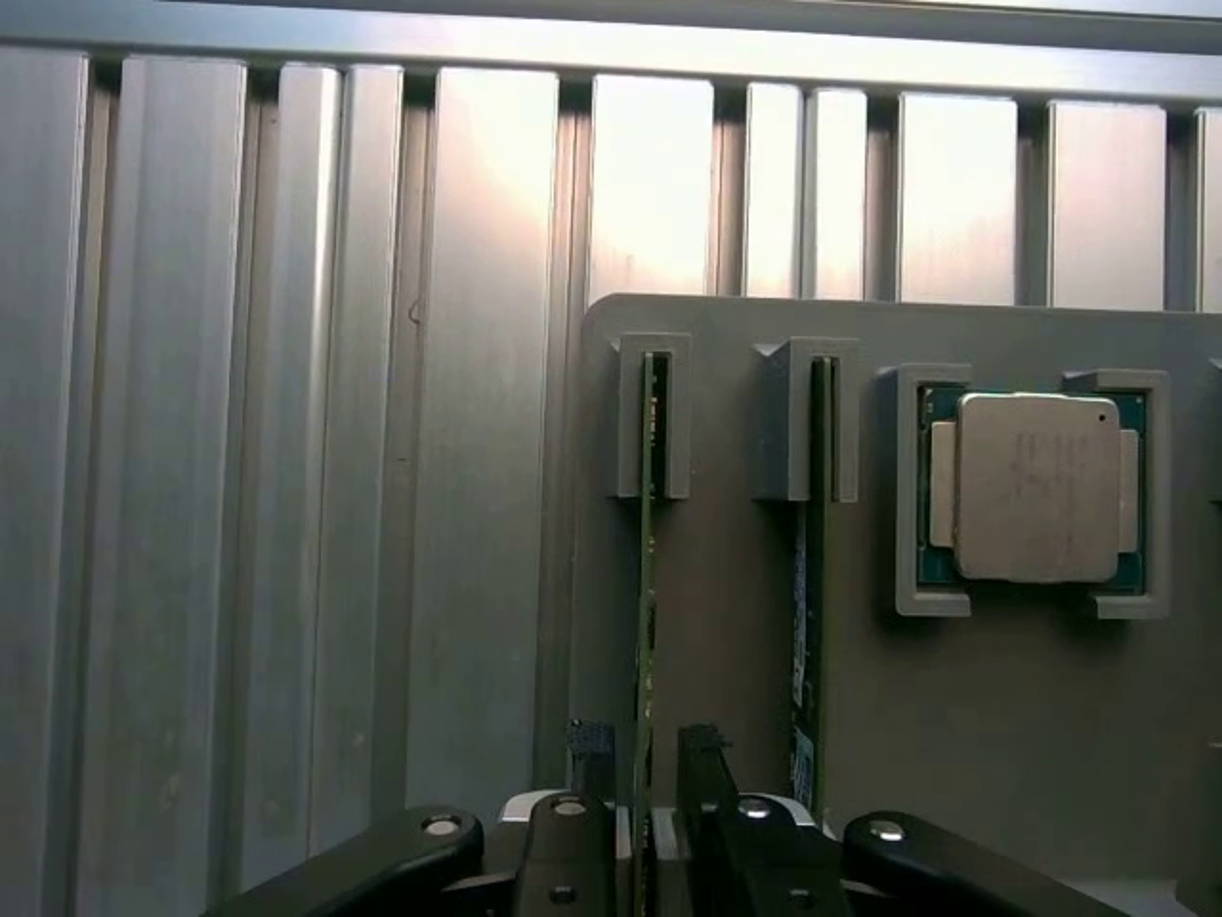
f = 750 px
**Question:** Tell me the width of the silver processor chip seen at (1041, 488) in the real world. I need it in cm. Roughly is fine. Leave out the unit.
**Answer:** 4

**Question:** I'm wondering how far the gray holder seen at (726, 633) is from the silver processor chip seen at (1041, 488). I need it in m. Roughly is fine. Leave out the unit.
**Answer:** 0.08

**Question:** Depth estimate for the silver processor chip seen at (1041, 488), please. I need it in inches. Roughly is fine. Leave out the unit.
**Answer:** 7

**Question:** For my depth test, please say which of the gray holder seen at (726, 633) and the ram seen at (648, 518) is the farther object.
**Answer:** gray holder

